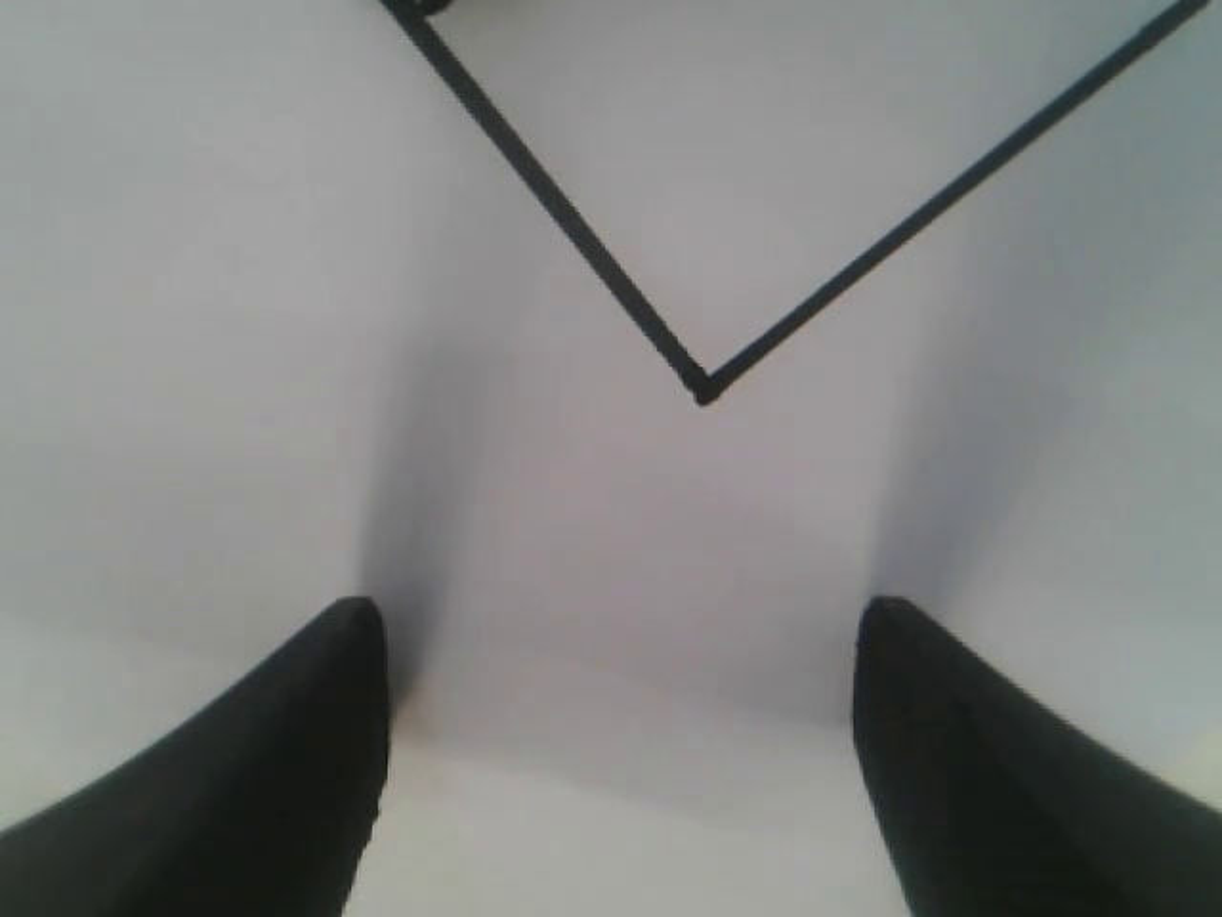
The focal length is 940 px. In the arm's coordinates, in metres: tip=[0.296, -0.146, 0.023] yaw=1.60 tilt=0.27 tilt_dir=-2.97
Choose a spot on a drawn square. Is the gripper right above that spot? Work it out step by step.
Drawn square: at (766, 155)
Going straight down, the gripper lands at: (622, 637)
Error right in the picture ≈ 0.019 m
Error up in the picture ≈ 0.065 m
Picture right, in the arm's axes = (cos(yaw), sin(yaw)) = (cos(1.60), sin(1.60)) = (-0.029, 1.000)
Picture up, in the arm's axes = (-sin(yaw), cos(yaw)) = (-1.000, -0.029)
Move = error right · picture right + error up · picture up = 0.019 · (-0.029, 1.000) + 0.065 · (-1.000, -0.029) = (-0.066, 0.017) m
Target = tip + move = (0.296, -0.146) + (-0.066, 0.017) = (0.230, -0.129) m
Length of the move = √((-0.066)² + 0.017²) = 0.068 m
Lined up (within 0.02 m)? 0.068 ≥ 0.02, so no
